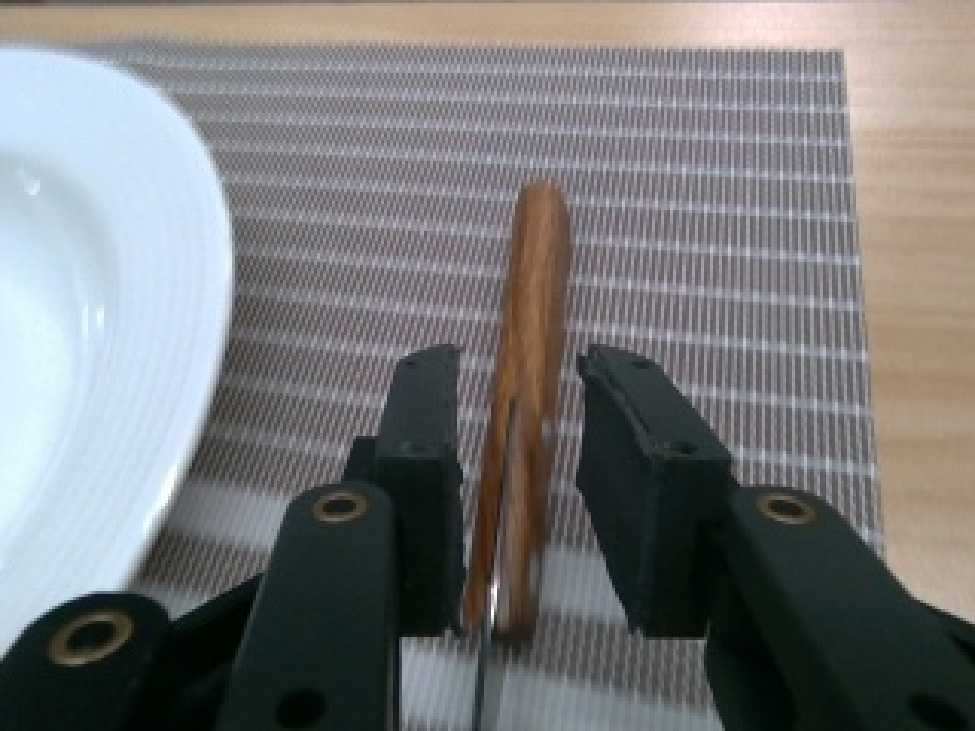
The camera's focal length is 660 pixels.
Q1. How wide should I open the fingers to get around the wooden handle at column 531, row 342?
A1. 0.4 inches

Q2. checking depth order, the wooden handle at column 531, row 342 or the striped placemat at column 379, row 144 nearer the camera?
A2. the wooden handle

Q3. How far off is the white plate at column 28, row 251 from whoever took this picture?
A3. 6.7 inches

